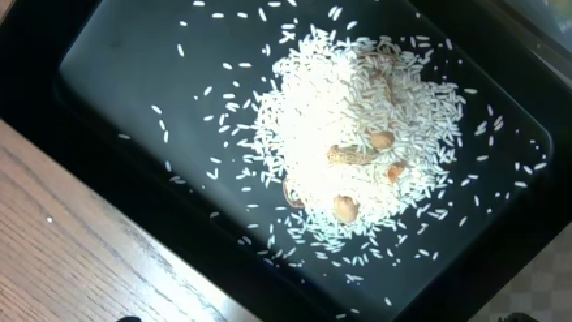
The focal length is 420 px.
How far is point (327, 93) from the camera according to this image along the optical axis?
0.233 m

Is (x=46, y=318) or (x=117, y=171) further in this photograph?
(x=46, y=318)

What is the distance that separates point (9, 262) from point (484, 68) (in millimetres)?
311

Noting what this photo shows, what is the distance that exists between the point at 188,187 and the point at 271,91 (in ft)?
0.246

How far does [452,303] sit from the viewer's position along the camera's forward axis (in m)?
0.227

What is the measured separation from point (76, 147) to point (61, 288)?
0.102 meters

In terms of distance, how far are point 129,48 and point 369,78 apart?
134mm

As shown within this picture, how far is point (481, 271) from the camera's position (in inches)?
8.88

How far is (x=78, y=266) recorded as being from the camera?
27.6cm

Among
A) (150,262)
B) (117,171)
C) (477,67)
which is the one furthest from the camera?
(150,262)

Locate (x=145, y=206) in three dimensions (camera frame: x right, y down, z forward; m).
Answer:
(-0.076, 0.025, 0.237)

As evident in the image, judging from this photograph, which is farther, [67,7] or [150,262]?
[150,262]

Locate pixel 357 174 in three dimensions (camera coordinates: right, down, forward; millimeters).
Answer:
(40, 7, 235)

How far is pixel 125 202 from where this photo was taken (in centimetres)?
22.6

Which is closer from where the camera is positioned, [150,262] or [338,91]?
[338,91]

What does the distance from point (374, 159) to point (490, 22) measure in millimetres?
87

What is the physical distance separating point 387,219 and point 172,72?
0.148 m

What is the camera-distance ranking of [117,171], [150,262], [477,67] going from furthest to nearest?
[150,262] → [117,171] → [477,67]

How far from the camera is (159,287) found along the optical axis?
10.71 inches

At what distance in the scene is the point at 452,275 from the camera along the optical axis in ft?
0.793

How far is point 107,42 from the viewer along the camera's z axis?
24.8 cm

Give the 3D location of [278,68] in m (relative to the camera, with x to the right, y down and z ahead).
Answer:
(-0.004, -0.051, 0.238)

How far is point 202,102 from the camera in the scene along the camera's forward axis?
24.6 centimetres
